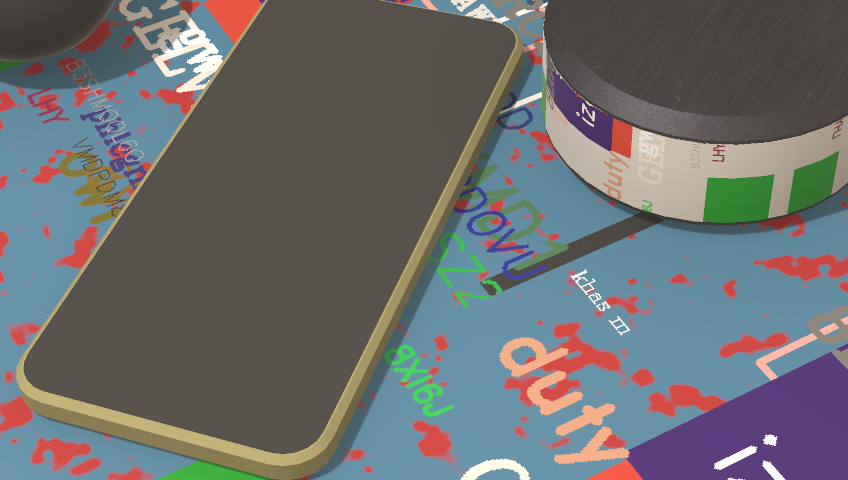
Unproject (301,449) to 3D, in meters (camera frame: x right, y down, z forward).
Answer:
(-0.026, 0.044, 0.346)

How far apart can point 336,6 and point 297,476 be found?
0.507 ft

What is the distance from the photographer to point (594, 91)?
386 mm

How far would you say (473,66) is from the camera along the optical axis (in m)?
0.432

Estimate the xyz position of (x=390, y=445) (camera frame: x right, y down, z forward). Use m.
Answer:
(-0.007, 0.044, 0.356)

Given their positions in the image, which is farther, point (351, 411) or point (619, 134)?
point (619, 134)

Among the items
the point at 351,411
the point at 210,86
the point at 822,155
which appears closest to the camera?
the point at 351,411

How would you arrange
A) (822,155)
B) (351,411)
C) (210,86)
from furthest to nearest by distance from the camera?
(210,86)
(822,155)
(351,411)

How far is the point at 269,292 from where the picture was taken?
1.241 ft

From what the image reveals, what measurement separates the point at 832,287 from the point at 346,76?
5.36 inches

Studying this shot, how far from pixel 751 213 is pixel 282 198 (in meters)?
0.112

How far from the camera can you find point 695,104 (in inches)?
14.86

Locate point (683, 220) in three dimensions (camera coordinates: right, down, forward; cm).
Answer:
(6.2, -0.5, 39.4)

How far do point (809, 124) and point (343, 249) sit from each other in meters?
0.111

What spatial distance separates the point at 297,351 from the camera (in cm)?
36.5

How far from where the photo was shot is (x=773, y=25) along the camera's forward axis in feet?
1.301

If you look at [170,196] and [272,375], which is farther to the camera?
[170,196]

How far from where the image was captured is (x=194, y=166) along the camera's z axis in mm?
409

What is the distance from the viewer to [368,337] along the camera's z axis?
0.367 meters

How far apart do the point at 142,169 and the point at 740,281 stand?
153 mm

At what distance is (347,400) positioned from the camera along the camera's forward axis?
0.356 meters

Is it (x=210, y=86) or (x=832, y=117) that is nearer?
(x=832, y=117)

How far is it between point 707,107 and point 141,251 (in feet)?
0.447
